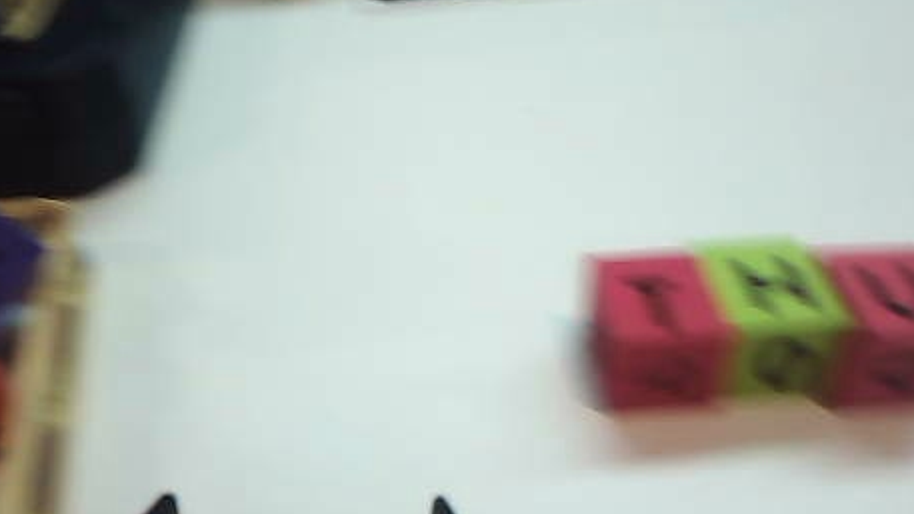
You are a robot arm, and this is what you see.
[request] Would you say the red block at (665, 341) is narrower than 4 centimetres?
[reply] No
[request] Would you say the green block at (771, 287) is narrower than 10 centimetres?
[reply] Yes
[request] Right or left: which way would the green block at (771, 287) need to move to be horizontally centred in the frame?
[reply] Left
[request] Camera directions only: what left/right, up/down and forward/back move takes the green block at (771, 287) to the red block at (665, 341)?
[reply] Left 5.2 centimetres; down 2.0 centimetres; back 1.8 centimetres
